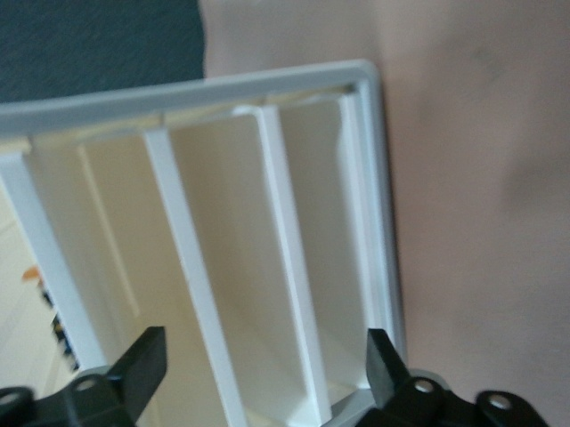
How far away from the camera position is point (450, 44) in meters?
0.19

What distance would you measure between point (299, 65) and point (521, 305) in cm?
26.4

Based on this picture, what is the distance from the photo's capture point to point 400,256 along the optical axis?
0.899ft

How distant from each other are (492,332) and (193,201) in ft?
0.71

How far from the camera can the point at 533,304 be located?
187 mm

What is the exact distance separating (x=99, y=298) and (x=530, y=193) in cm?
25.5

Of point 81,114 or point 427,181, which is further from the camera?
point 427,181

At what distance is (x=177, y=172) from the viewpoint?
196mm

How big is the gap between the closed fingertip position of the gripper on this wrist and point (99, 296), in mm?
124

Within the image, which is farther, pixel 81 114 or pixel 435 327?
pixel 435 327

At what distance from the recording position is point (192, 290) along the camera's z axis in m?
0.21

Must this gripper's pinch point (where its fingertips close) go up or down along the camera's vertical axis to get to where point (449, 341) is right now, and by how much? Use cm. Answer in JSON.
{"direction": "down", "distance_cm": 2.8}

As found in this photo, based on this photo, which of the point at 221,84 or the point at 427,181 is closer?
the point at 221,84

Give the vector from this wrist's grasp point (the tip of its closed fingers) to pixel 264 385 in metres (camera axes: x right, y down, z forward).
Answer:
(-0.010, 0.079, 0.125)

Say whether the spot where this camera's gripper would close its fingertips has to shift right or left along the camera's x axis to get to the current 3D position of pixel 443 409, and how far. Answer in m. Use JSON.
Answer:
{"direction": "right", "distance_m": 0.055}

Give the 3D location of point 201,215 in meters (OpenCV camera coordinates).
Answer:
(-0.064, -0.001, 0.256)

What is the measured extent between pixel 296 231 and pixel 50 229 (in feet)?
0.46

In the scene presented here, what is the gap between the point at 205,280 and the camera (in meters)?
0.21

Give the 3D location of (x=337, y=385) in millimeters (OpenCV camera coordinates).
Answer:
(45, 155, 316)

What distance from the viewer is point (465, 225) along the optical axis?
0.697ft

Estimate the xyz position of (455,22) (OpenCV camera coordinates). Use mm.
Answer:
(90, -105, 184)

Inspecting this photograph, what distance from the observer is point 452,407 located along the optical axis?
101mm

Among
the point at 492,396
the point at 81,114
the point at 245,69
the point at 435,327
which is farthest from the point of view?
the point at 245,69

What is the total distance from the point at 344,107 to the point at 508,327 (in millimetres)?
176

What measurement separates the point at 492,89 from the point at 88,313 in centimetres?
24.3

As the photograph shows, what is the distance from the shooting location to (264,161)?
0.764 feet

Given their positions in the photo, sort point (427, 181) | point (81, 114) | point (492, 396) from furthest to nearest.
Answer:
1. point (427, 181)
2. point (81, 114)
3. point (492, 396)
